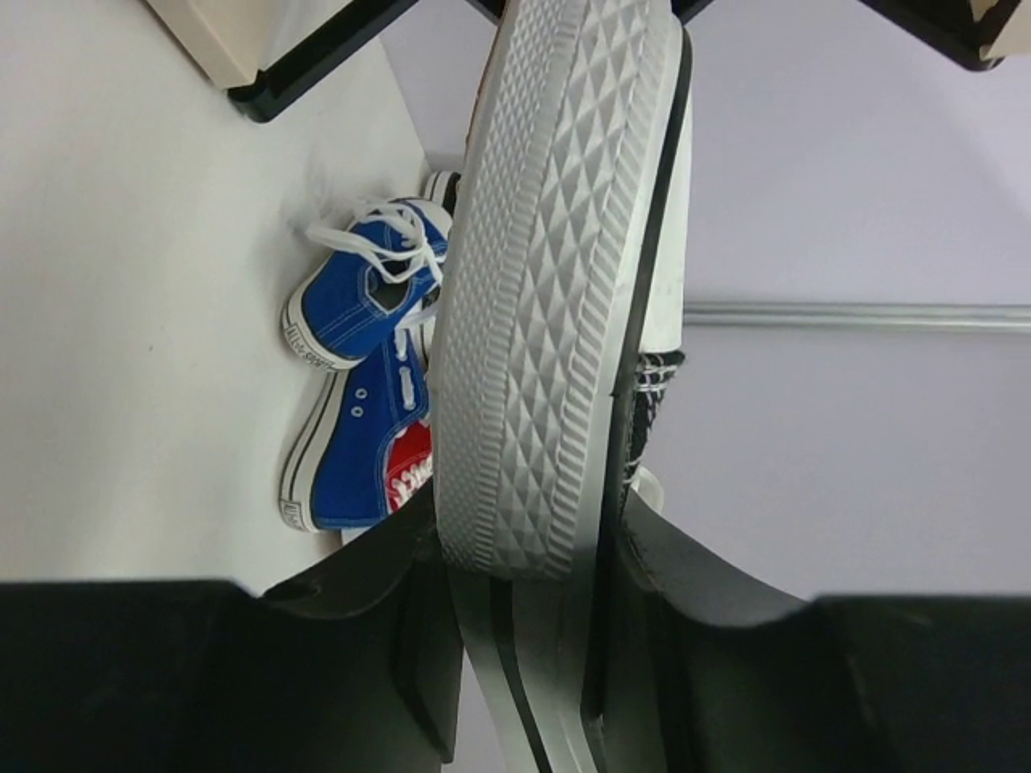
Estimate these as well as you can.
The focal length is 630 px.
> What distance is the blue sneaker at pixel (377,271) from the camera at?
The z-distance from the camera to the blue sneaker at pixel (377,271) is 45.5 cm.
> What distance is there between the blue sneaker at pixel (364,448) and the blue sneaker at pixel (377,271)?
The segment joining the blue sneaker at pixel (364,448) and the blue sneaker at pixel (377,271) has a length of 13.1 cm.
